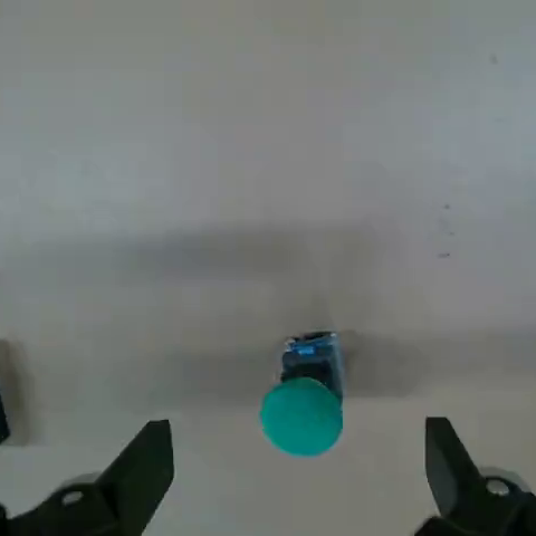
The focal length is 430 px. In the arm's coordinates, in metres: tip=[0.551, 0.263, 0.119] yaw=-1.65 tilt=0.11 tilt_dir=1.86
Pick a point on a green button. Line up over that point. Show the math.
Green button: at (302, 415)
Where the gripper would land: (331, 330)
Gap right in the image ≈ -0.007 m
Gap up in the image ≈ -0.021 m
Image right, in the arm's axes = (cos(yaw), sin(yaw)) = (cos(-1.65), sin(-1.65)) = (-0.079, -0.997)
Image up, in the arm's axes = (-sin(yaw), cos(yaw)) = (0.997, -0.079)
Move = gap right × image right + gap up × image up = -0.007 × (-0.079, -0.997) + (-0.021) × (0.997, -0.079) = (-0.020, 0.009) m
Goal = tip + move = (0.551, 0.263) + (-0.020, 0.009) = (0.531, 0.272) m
Distance to move = √((-0.020)² + 0.009²) = 0.022 m
Lined up before the move (within 0.02 m)? 0.022 ≥ 0.02, so no
